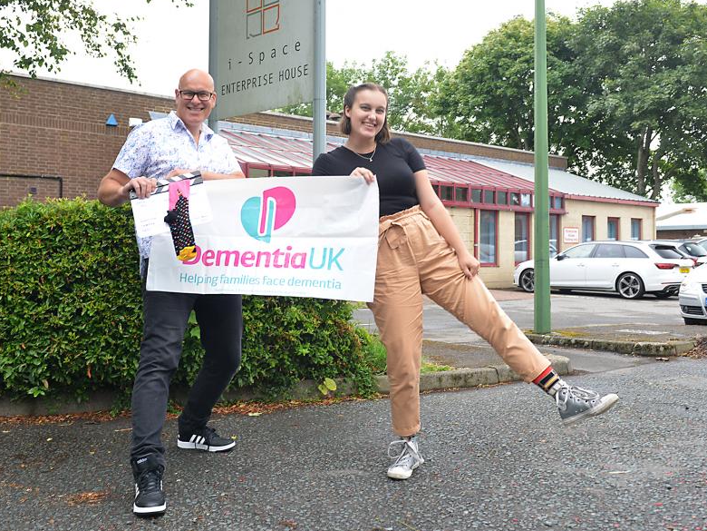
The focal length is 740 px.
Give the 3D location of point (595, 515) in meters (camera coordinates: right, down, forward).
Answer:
(0.99, 1.02, 3.10)

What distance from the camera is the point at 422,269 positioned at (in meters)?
3.76

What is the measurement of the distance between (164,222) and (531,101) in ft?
122

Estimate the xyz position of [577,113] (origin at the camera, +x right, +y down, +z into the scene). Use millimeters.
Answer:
(11690, -7954, 39130)

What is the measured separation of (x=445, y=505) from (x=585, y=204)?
92.3 ft

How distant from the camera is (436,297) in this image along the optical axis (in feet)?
12.6

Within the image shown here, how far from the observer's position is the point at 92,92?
745 inches

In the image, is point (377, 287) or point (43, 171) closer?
point (377, 287)

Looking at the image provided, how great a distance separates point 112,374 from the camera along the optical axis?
4.78 meters

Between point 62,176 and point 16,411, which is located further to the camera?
point 62,176

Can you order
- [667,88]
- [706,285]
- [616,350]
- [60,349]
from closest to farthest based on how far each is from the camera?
[60,349], [616,350], [706,285], [667,88]

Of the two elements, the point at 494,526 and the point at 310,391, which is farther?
the point at 310,391

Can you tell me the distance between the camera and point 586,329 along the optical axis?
11159mm

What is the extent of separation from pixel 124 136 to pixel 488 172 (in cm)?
1456

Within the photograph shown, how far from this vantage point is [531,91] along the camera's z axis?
127 feet

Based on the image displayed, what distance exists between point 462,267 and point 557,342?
6331 millimetres

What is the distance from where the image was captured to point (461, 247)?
3.76m

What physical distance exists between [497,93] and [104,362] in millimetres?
37242

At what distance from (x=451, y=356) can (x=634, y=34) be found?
109 feet

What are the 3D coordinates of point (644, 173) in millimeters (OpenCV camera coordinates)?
(14697, -4632, 38064)

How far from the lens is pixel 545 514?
311cm

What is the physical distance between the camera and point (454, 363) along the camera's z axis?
7.00m

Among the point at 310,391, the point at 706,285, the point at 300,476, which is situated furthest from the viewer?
the point at 706,285
